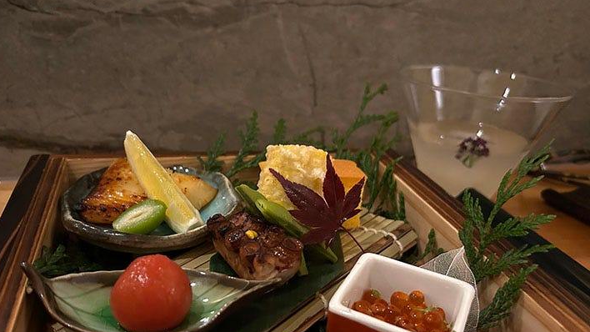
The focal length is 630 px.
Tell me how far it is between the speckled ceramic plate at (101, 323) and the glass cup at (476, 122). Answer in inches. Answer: 11.5 inches.
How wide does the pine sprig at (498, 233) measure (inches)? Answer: 1.9 inches.
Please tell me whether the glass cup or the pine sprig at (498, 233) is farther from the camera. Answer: The glass cup.
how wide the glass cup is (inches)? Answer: 3.6 inches.
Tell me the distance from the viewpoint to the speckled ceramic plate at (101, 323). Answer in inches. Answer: 11.5 inches.
